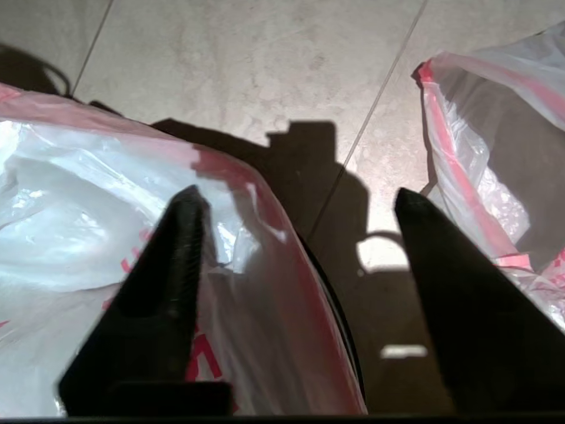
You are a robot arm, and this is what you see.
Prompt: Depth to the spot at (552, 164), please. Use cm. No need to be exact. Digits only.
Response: 38

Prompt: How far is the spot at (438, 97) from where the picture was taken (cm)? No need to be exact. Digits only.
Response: 37

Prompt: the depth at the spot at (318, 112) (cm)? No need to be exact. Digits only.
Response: 40

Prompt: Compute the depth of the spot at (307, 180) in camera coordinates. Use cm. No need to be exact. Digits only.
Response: 40

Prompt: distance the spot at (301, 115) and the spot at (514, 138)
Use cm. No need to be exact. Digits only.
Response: 21

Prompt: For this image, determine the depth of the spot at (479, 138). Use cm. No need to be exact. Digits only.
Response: 36

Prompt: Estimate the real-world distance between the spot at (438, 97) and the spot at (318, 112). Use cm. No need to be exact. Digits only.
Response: 12

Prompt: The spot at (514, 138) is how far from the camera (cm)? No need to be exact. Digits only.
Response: 37

